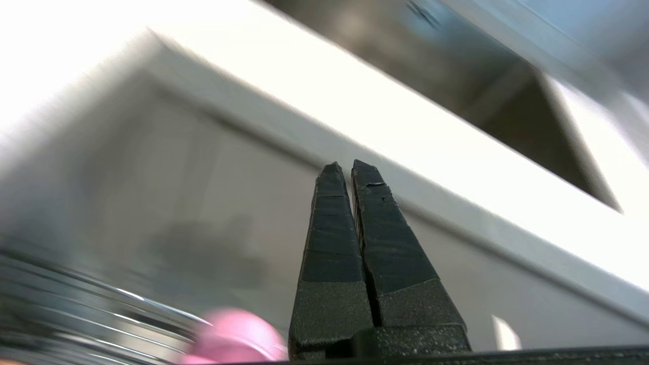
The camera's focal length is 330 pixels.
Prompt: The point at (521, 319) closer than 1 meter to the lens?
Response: yes

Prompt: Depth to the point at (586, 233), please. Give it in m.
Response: 0.398

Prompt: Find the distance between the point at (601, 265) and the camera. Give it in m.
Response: 0.375

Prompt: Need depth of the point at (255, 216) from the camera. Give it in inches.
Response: 15.7

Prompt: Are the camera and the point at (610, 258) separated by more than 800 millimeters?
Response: no

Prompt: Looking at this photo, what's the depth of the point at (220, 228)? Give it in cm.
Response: 42.5

